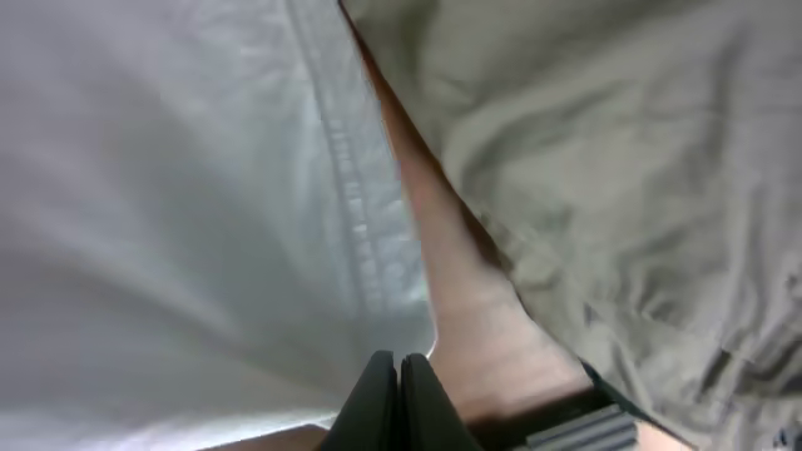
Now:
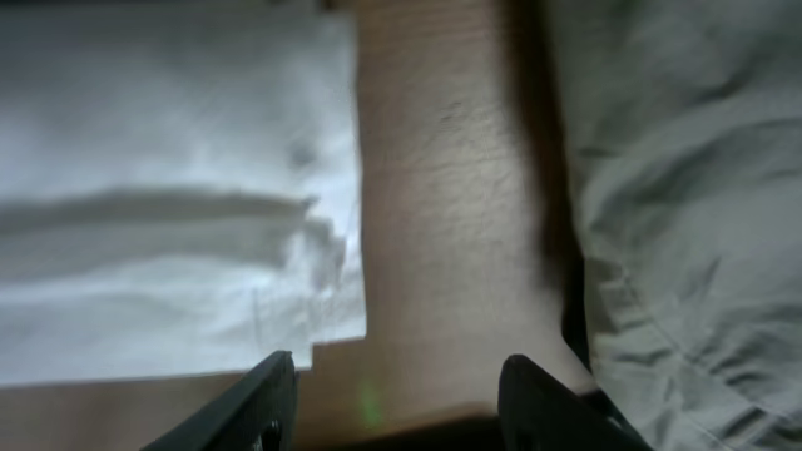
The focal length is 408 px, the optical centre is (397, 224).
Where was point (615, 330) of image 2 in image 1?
[512, 262]
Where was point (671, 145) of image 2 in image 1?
[475, 137]
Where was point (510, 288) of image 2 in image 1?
[463, 270]
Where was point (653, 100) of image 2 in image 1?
[449, 117]
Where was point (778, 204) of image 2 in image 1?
[572, 162]
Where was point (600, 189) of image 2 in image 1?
[453, 168]
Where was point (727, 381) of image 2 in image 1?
[652, 316]
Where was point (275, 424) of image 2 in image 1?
on the gripper
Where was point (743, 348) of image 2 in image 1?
[647, 283]
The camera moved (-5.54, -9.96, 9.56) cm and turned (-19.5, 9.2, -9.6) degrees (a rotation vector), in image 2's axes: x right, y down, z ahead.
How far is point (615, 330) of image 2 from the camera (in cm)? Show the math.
Match in image 1: (512, 262)
Lens distortion: small
With the camera's turn undone = (512, 262) rotated by (19.5, -9.2, 9.6) degrees = (449, 136)
Disparity in y = 136 - 330 = -194 px
Pixels from centre = 136 - 224 = -88 px
Depth = (focal length × move down - pixels from centre × move ahead) / disparity = (408 × (-9.96) - (-88) × 9.56) / (-194) = (-4063.68 - (-841.28)) / (-194) = -3222.4 / (-194) = 16.6 cm
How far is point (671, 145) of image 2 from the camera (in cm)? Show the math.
Match in image 1: (475, 137)
Lens distortion: small
With the camera's turn undone = (475, 137) rotated by (19.5, -9.2, 9.6) degrees = (442, -11)
Disparity in x = 442 - 671 = -229 px
Pixels from centre = 442 - 397 = 45 px
Depth = (focal length × move right - pixels from centre × move ahead) / disparity = (408 × (-5.54) - 45 × 9.56) / (-229) = (-2260.32 - 430.2) / (-229) = -2690.52 / (-229) = 11.7 cm
